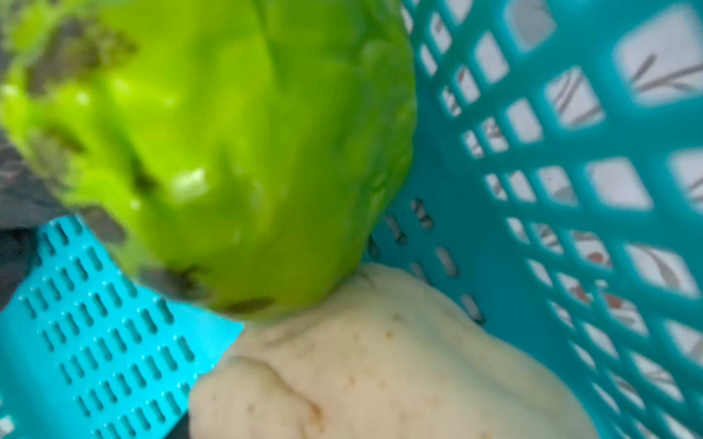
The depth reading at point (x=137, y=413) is 6.1 inches.
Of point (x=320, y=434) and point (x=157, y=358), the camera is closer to point (x=320, y=434).
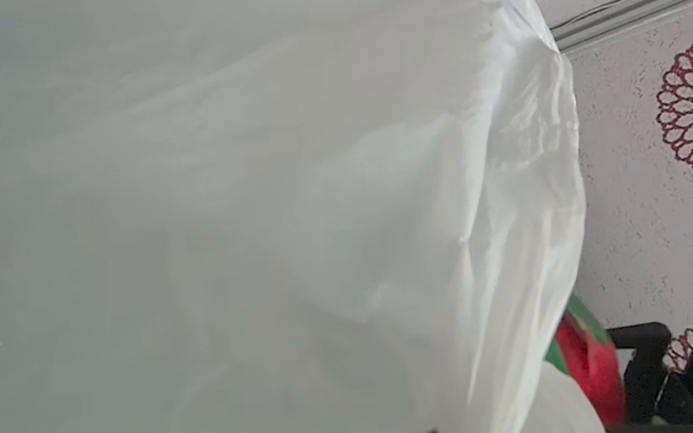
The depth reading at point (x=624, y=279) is 31.4 inches.
